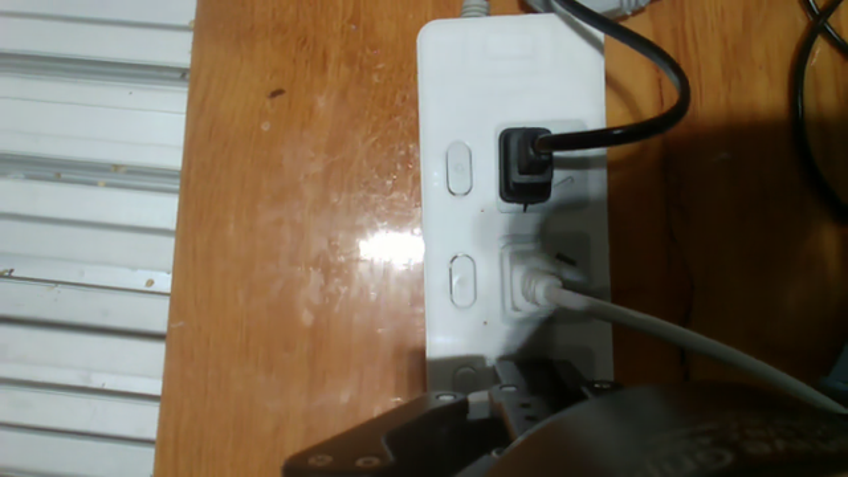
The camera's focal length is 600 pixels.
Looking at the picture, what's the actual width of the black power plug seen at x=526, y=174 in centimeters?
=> approx. 1.8 cm
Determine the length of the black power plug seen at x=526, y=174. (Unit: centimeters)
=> approx. 2.8 cm
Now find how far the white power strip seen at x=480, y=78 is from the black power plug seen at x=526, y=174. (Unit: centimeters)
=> approx. 4.2 cm
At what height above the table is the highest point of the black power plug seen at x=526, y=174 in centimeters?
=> approx. 4.6 cm
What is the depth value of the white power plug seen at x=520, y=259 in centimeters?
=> approx. 21.9 cm
